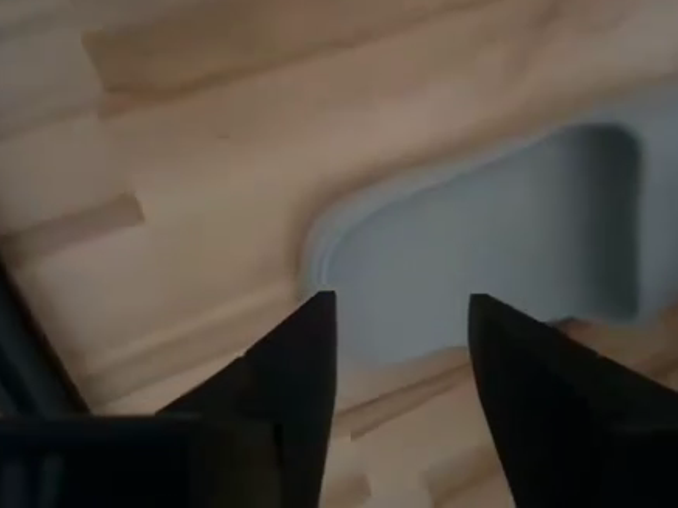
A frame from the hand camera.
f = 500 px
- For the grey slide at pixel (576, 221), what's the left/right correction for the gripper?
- Close to 88 mm right.
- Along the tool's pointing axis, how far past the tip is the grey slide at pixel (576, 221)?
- About 117 mm along the axis.
